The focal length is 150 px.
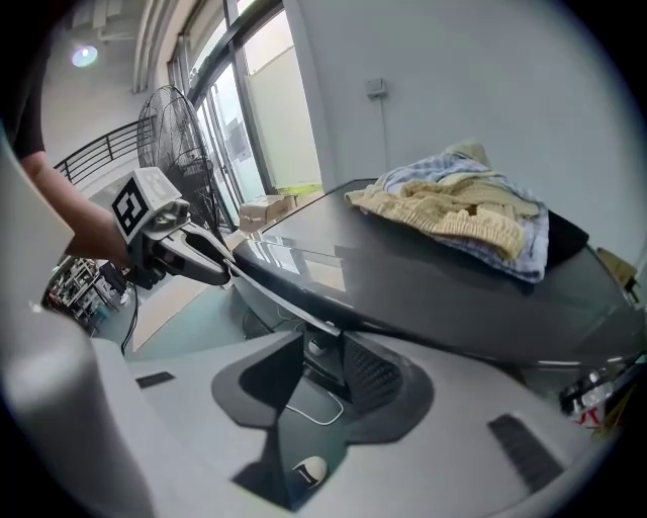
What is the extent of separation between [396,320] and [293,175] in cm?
151.9

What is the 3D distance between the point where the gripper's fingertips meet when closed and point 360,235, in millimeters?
113

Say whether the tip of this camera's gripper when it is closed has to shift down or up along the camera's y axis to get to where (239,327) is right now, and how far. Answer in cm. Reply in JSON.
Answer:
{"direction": "down", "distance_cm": 51.8}

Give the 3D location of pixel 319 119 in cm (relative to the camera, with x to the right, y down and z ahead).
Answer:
(-2.2, -70.6, 63.2)

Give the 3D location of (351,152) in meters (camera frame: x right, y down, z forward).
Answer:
(0.138, -0.530, 0.680)

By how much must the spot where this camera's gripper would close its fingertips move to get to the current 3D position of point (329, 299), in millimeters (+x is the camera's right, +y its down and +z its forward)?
(11, -20, 8)

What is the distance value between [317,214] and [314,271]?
0.502 feet

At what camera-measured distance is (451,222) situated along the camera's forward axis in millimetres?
110

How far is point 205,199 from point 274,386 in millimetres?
826

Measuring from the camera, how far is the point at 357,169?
28.27 inches

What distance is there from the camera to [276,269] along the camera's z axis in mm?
142

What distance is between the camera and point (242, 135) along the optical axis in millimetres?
1299

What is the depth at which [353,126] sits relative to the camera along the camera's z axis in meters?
0.60

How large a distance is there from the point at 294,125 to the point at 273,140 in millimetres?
308

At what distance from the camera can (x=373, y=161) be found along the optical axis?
653 millimetres

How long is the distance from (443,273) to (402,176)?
0.15m

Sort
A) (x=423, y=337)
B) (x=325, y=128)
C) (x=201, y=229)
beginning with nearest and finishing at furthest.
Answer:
(x=423, y=337)
(x=201, y=229)
(x=325, y=128)

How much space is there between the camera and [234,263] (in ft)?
0.68

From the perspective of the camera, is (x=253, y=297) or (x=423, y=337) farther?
(x=253, y=297)

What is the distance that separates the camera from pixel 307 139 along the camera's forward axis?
102.1 cm

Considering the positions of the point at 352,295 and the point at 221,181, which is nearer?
the point at 352,295

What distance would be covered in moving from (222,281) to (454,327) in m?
0.25

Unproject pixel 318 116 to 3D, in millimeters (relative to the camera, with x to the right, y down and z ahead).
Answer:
(-27, -721, 623)

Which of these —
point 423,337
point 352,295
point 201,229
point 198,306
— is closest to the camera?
point 423,337

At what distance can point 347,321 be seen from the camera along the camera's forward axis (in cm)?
10.7

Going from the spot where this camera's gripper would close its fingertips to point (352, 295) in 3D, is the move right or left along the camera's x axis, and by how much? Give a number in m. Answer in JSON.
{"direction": "right", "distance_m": 0.027}

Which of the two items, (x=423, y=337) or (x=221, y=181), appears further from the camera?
(x=221, y=181)
